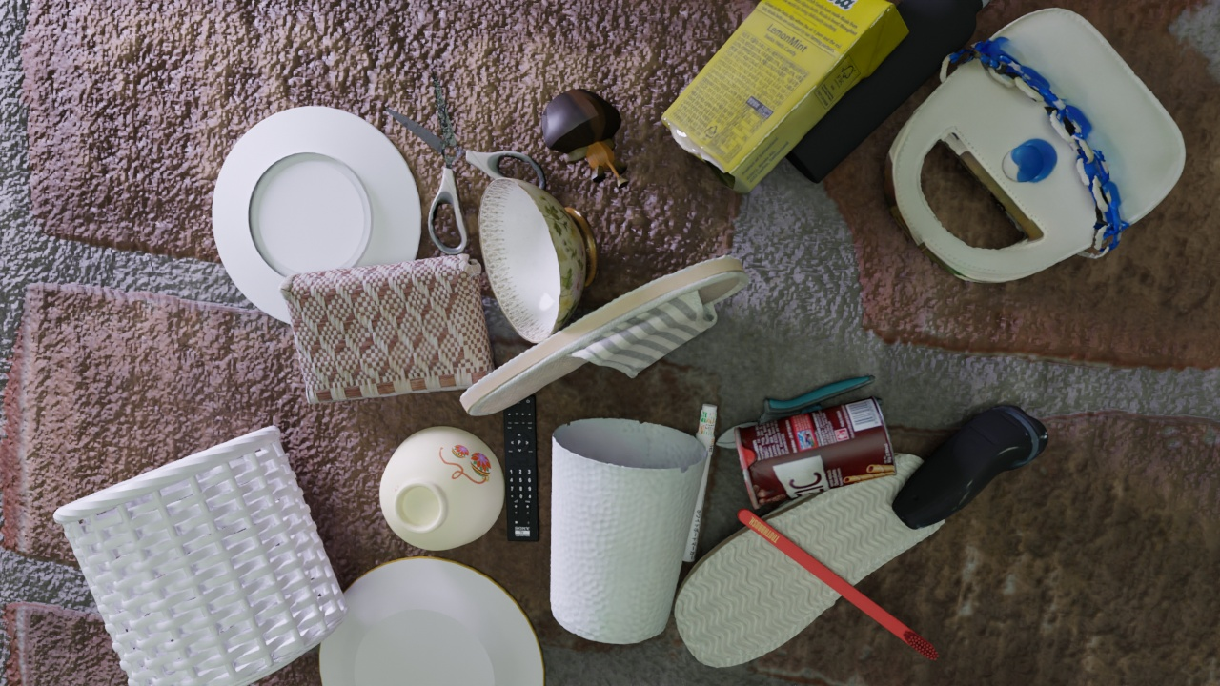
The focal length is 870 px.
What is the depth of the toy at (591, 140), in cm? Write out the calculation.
Opposite edges: (593, 92), (593, 183)
Physical size parallel to the image plane ≈ 7.9 cm
Size in pixels = 183 − 92 = 91 px
Depth = focal length × physical size / size in pixels = 870 × 7.9 / 91 = 75.5 cm
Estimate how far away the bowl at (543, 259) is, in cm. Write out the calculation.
Opposite edges: (536, 186), (536, 343)
Physical size parallel to the image plane ≈ 13.6 cm
Size in pixels = 343 − 186 = 157 px
Depth = focal length × physical size / size in pixels = 870 × 13.6 / 157 = 75.4 cm
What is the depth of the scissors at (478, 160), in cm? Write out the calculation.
Opposite edges: (431, 74), (455, 254)
Physical size parallel to the image plane ≈ 16.6 cm
Size in pixels = √((455 − 431)² + (254 − 74)²) = 182 px
Depth = focal length × physical size / size in pixels = 870 × 16.6 / 182 = 79.4 cm
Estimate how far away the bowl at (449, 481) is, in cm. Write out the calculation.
Opposite edges: (379, 488), (504, 488)
Physical size parallel to the image plane ≈ 11.6 cm
Size in pixels = 504 − 379 = 125 px
Depth = focal length × physical size / size in pixels = 870 × 11.6 / 125 = 80.7 cm
